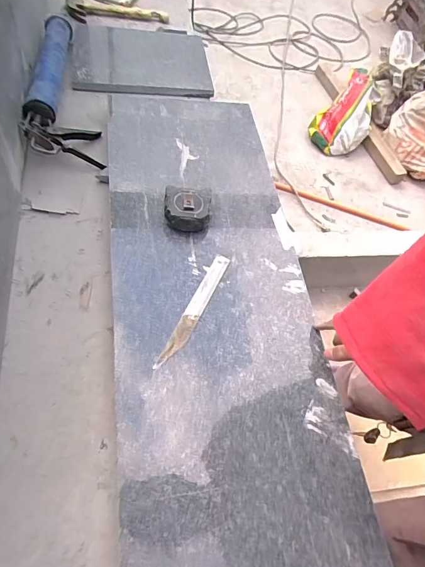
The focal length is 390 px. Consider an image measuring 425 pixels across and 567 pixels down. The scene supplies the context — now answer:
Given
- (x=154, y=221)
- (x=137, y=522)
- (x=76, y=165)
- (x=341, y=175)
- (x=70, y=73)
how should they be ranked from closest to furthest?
(x=137, y=522), (x=154, y=221), (x=76, y=165), (x=70, y=73), (x=341, y=175)

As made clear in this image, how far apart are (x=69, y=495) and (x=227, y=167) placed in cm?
63.5

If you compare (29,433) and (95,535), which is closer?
(95,535)

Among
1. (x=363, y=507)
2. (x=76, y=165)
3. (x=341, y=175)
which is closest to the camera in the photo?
(x=363, y=507)

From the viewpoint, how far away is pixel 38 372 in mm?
567

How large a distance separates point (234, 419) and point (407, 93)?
6.825 ft

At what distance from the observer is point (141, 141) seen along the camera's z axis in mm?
813

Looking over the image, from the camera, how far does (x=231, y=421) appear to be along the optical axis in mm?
540

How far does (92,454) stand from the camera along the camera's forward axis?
0.518 metres

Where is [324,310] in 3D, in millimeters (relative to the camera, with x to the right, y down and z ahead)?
(403, 98, 1396)

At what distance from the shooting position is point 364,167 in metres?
1.906

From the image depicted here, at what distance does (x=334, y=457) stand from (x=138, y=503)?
0.270 meters

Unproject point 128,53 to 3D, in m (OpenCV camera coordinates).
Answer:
(-0.221, -0.603, 1.022)

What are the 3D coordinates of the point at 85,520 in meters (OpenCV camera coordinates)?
(-0.160, 0.298, 0.483)

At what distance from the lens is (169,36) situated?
1106 millimetres

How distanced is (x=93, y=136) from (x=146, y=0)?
27.30 inches

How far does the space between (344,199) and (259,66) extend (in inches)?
42.96

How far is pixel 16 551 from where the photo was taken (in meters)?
0.449

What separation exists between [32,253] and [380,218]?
1.506 meters

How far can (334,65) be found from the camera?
2.421 metres

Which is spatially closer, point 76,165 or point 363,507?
point 363,507

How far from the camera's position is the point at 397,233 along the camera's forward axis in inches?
57.87
